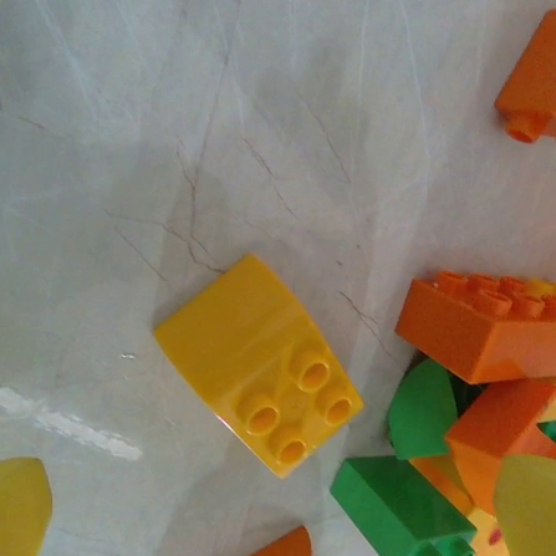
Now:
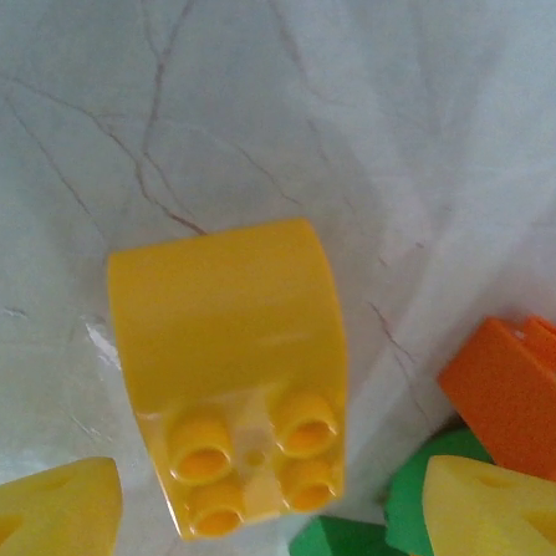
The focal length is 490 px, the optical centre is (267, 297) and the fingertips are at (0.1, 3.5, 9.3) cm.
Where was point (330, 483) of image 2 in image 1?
[347, 397]
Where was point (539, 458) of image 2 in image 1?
[469, 355]
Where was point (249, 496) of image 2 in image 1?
[304, 429]
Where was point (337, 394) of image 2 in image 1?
[323, 348]
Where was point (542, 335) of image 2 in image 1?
[449, 281]
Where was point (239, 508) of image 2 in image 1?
[301, 438]
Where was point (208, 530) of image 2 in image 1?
[288, 459]
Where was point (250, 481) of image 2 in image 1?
[302, 420]
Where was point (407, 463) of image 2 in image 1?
[394, 398]
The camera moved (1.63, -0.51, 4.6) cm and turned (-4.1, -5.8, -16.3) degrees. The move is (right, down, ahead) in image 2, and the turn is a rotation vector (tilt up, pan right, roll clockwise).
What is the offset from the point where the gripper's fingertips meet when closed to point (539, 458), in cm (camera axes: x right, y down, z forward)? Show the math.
In image 1: (469, 355)
Lens distortion: small
Without the rotation = (469, 355) rotated by (4.1, 5.8, 16.3) degrees = (506, 385)
Parallax in y = 385 - 458 = -73 px
Pixels from centre = 385 - 297 = 88 px
Depth = (focal length * move down - pixels from centre * move ahead) / parallax = (490 * (-0.51) - 88 * 4.6) / (-73) = (-249.9 - 404.8) / (-73) = -654.7 / (-73) = 9.0 cm
Right of the camera = (x - centre x) * depth / focal length = (539 - 267) * 9.0 / 490 = 5.0 cm
Down from the camera = (y - centre y) * depth / focal length = (458 - 297) * 9.0 / 490 = 3.0 cm
From the fingertips = (right, down, depth) - fingertips = (5.0, 3.0, 9.0) - (0.1, 3.5, 9.3) = (4.9, -0.5, -0.3) cm
If I closed now, would that point be between the fingertips? maybe
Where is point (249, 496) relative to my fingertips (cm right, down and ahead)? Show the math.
In image 1: (304, 429)
Lens distortion: small
Without the rotation = (304, 429) rotated by (4.1, 5.8, 16.3) degrees = (319, 405)
Parallax in y = 405 - 496 = -91 px
Pixels from centre = 405 - 297 = 108 px
Depth = (focal length * move down - pixels from centre * move ahead) / parallax = (490 * (-0.51) - 108 * 4.6) / (-91) = (-249.9 - 496.8) / (-91) = -746.7 / (-91) = 8.2 cm
Right of the camera = (x - centre x) * depth / focal length = (249 - 267) * 8.2 / 490 = -0.3 cm
Down from the camera = (y - centre y) * depth / focal length = (496 - 297) * 8.2 / 490 = 3.3 cm
From the fingertips = (right, down, depth) - fingertips = (-0.3, 3.3, 8.2) - (0.1, 3.5, 9.3) = (-0.4, -0.2, -1.1) cm
If I closed now, would that point be between the fingertips? yes
